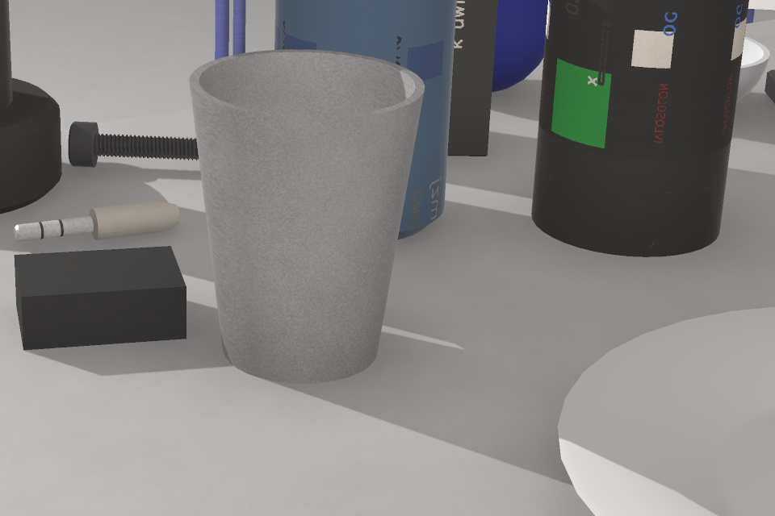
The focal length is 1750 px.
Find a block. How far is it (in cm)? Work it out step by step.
Location: (99, 297)
Endpoints: (16, 302), (186, 290)
Size in pixels = √((186 − 16)² + (302 − 290)²) = 170 px
Real size ≈ 5.5 cm
Distance from the camera = focal length × real size / size in pixels = 1750 × 5.5 / 170 = 56.6 cm
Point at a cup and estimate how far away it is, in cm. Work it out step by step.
Location: (303, 203)
Endpoints: (307, 49), (307, 383)
Size in pixels = 383 − 49 = 334 px
Real size ≈ 11.1 cm
Distance from the camera = focal length × real size / size in pixels = 1750 × 11.1 / 334 = 58.2 cm
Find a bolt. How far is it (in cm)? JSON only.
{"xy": [107, 146], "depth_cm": 73.4}
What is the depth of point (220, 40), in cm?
248.9
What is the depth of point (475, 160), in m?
0.768
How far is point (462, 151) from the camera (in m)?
0.772
